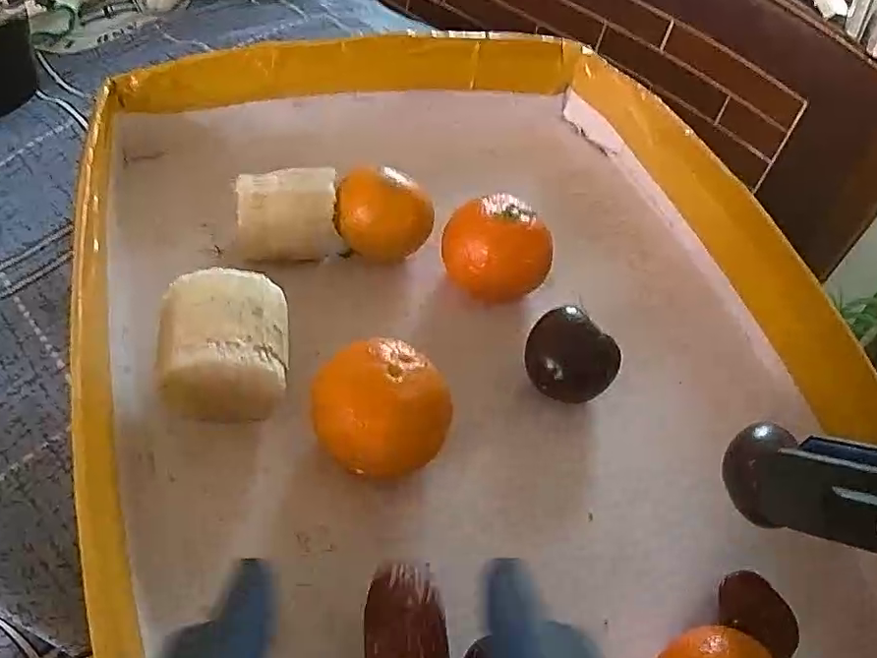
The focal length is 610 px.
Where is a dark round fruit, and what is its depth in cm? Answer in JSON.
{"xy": [570, 360], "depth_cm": 17.1}
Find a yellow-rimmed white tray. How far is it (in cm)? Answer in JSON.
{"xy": [619, 515], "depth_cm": 16.7}
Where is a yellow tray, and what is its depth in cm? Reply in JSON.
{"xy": [538, 62], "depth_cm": 25.0}
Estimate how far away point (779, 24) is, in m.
0.496
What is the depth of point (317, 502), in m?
0.161
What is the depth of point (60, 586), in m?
0.141
